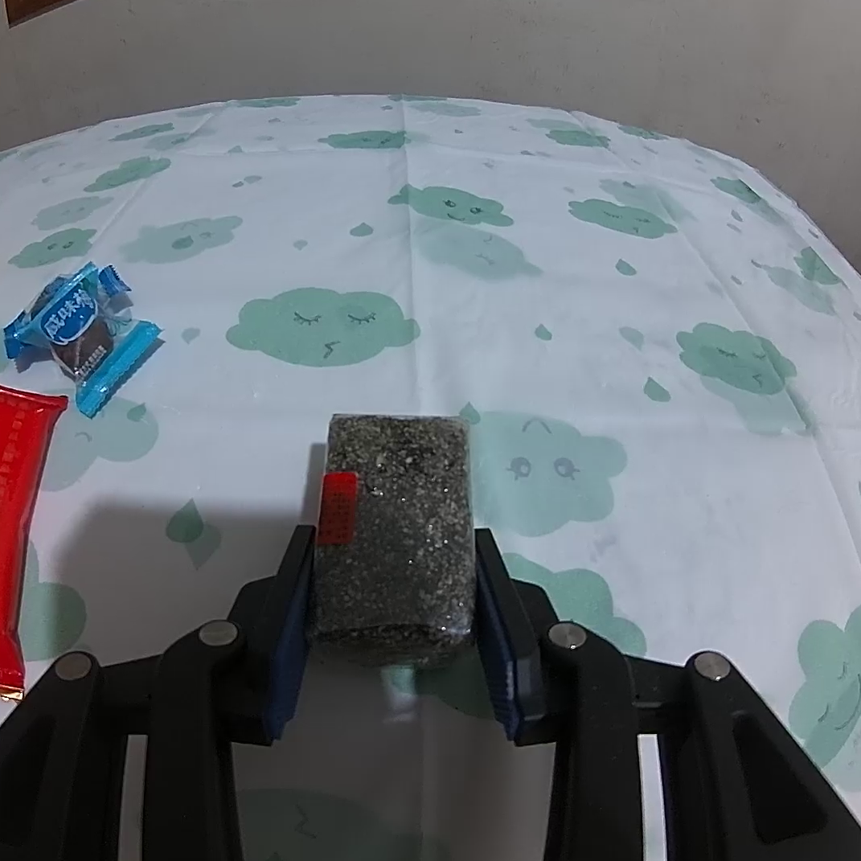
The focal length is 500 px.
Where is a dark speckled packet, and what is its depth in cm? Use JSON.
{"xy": [397, 589], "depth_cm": 9.5}
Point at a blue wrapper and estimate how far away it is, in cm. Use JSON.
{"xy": [93, 338], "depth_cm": 15.3}
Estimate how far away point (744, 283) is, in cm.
22.5
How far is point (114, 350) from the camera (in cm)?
16.0
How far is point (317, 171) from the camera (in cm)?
27.9
